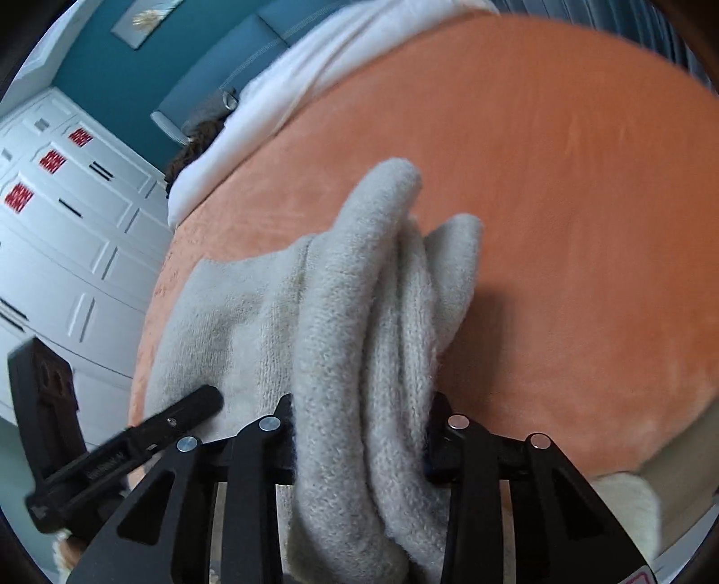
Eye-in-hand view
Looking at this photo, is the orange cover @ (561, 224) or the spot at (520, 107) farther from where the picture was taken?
The spot at (520, 107).

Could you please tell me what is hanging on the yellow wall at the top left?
The wall at the top left is actually teal, and a picture is hanging on it.

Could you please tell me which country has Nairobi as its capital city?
Kenya

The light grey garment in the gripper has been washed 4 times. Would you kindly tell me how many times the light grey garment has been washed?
The light grey garment has been washed 4 times.

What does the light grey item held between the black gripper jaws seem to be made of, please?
Soft knitted fabric

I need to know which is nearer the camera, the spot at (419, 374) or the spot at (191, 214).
The spot at (419, 374).

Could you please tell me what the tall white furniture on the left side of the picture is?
A wardrobe or set of cupboards

